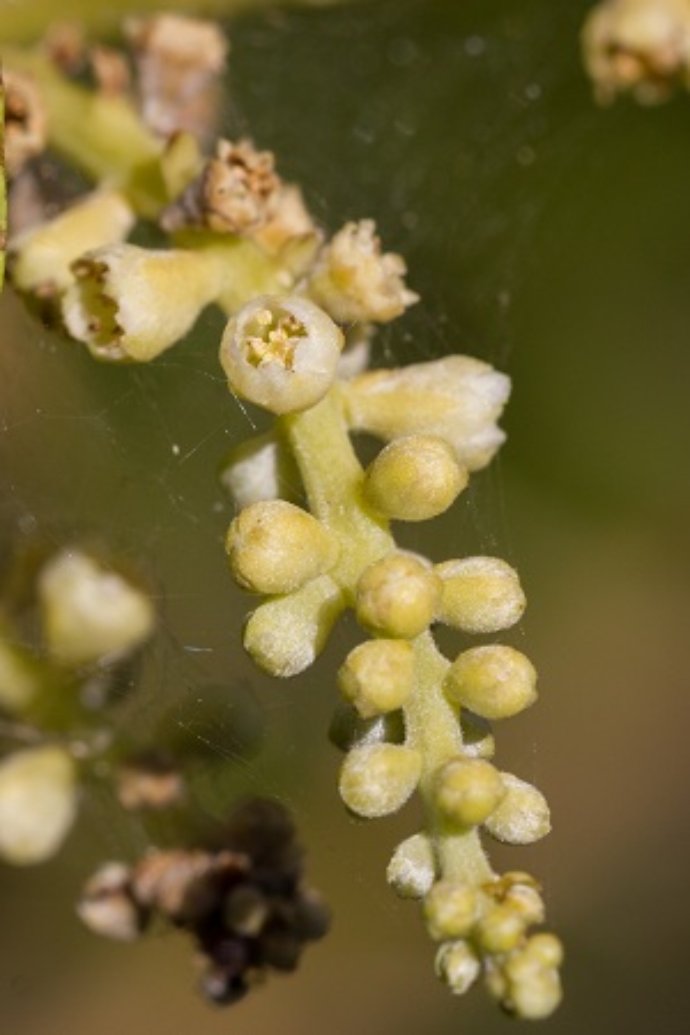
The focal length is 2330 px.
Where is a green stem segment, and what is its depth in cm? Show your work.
Pixel: (359, 553)
Edges: (309, 410), (479, 879)
Size in the image = √((479 − 309)² + (879 − 410)²) = 499 px
Physical size ≈ 1.4 cm
Depth = focal length × physical size ÷ size in the image = 2330 × 1.4 ÷ 499 = 6.5 cm
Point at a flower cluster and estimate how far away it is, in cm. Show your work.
Pixel: (401, 612)
Edges: (290, 302), (518, 1013)
Size in the image = √((518 − 290)² + (1013 − 302)²) = 747 px
Physical size ≈ 2.0 cm
Depth = focal length × physical size ÷ size in the image = 2330 × 2.0 ÷ 747 = 6.2 cm
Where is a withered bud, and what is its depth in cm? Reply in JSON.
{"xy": [178, 70], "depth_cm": 8.8}
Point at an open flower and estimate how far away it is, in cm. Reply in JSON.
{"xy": [139, 300], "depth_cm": 7.0}
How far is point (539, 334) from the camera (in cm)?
10.8
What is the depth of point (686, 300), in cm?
11.1
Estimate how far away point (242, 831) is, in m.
0.070
